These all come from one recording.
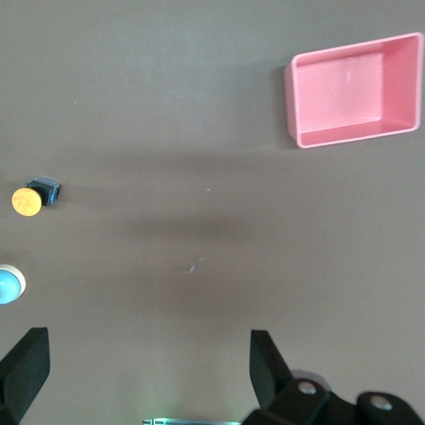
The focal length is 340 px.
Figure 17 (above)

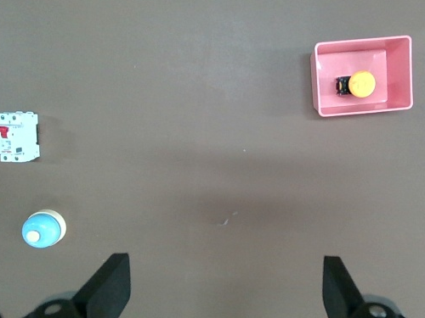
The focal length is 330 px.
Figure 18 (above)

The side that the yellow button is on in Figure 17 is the left.
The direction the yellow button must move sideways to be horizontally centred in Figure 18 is left.
